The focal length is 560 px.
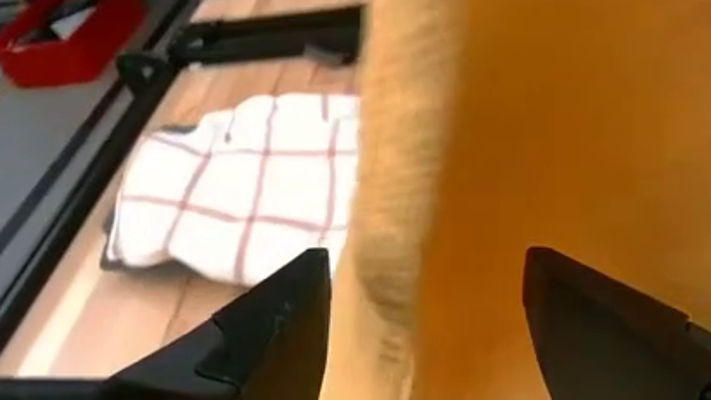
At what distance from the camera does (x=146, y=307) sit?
442 millimetres

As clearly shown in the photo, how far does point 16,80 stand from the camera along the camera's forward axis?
7.998 feet

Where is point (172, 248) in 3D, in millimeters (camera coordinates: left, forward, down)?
(130, 399, 34)

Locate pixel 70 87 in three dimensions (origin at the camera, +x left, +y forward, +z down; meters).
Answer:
(1.211, 2.368, -0.478)

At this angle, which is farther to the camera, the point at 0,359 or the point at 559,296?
the point at 0,359

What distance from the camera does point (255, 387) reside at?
62 millimetres

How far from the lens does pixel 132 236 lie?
1.360ft

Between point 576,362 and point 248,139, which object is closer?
point 576,362

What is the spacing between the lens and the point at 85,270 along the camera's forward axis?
487 millimetres

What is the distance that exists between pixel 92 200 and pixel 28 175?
1708 mm

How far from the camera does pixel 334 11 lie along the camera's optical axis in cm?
67.9

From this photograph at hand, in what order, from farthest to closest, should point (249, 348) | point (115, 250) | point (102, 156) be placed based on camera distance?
point (102, 156)
point (115, 250)
point (249, 348)

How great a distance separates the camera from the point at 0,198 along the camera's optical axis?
1920mm

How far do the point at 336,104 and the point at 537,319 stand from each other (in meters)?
0.377

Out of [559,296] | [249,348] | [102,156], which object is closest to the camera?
[249,348]

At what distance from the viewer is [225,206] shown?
0.413m

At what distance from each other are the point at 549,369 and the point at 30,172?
2.245 m

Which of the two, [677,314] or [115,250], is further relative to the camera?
[115,250]

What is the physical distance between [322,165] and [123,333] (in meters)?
0.197

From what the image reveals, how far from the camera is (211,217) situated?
408 mm

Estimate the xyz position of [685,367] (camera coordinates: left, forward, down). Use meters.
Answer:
(-0.036, 0.061, 0.018)

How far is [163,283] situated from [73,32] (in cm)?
224.6

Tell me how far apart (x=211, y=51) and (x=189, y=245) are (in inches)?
14.36
